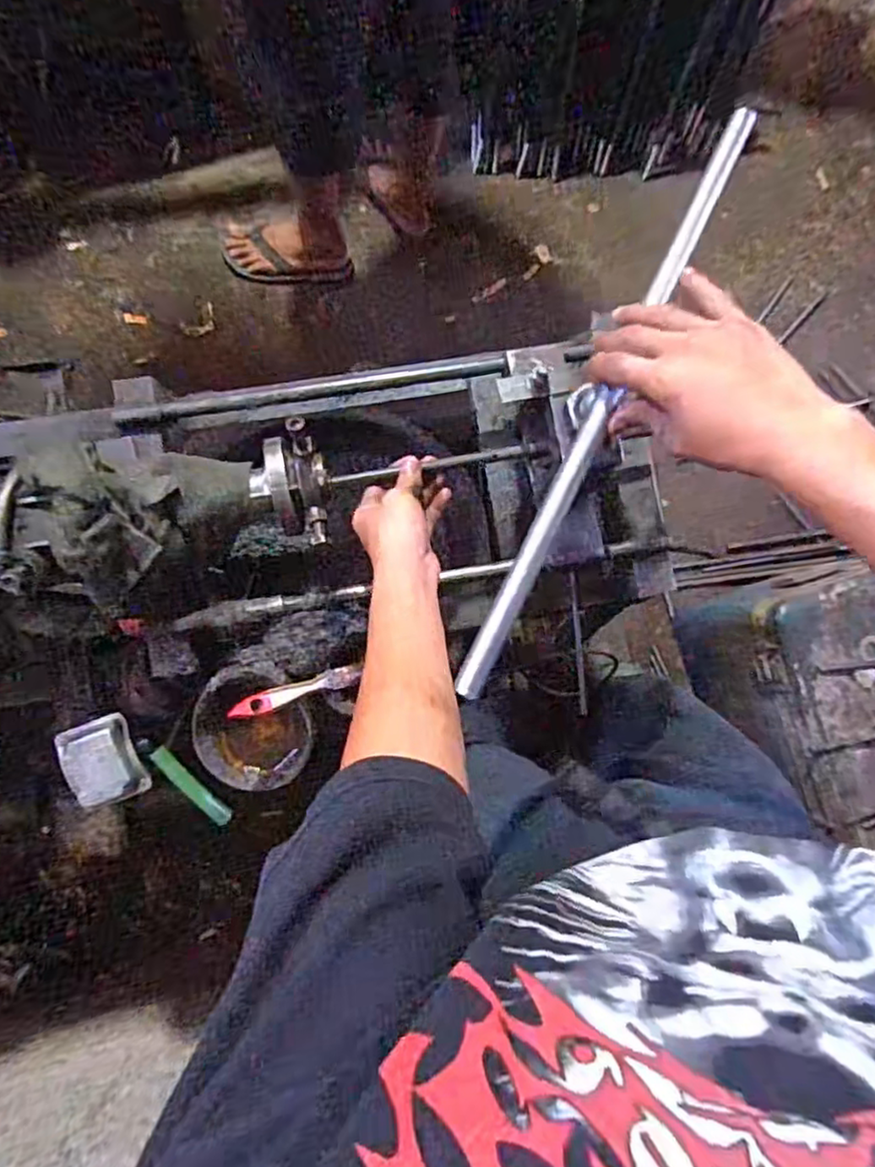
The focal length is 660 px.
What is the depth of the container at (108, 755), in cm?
67.5
